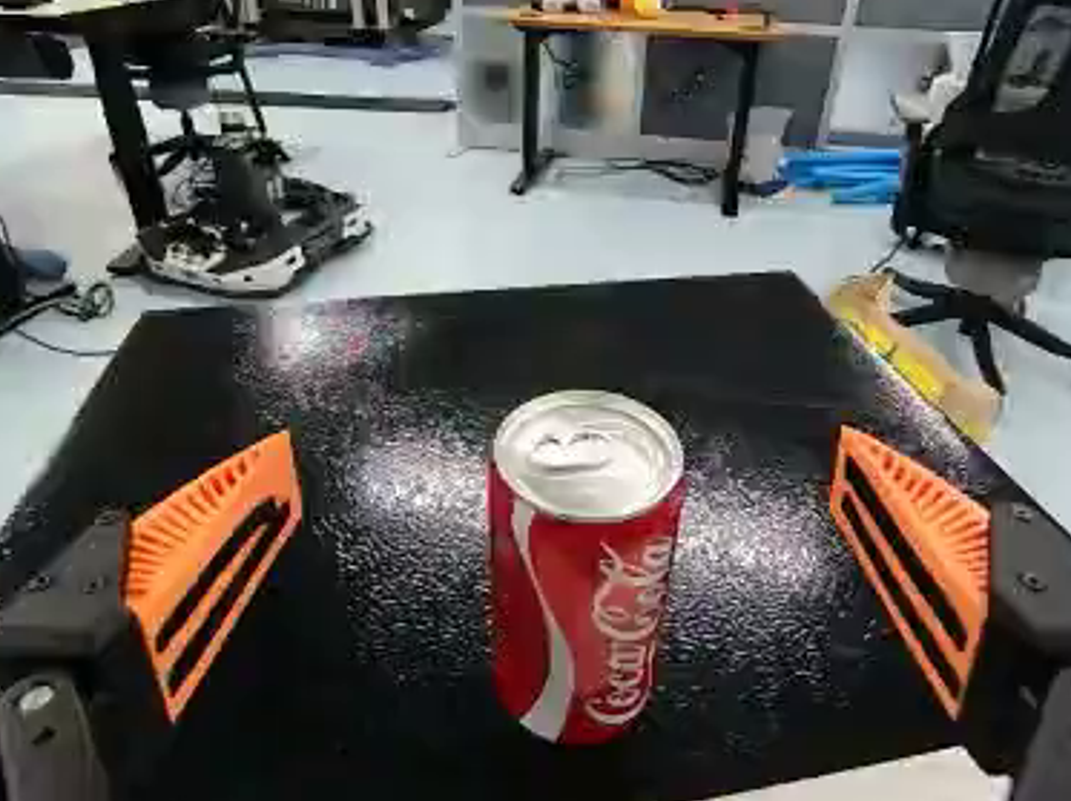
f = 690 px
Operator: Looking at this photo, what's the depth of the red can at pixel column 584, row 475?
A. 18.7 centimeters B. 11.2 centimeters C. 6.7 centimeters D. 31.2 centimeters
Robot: A
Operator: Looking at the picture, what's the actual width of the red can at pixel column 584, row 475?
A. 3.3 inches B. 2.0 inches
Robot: B
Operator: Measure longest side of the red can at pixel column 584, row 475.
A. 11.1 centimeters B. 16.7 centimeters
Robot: A
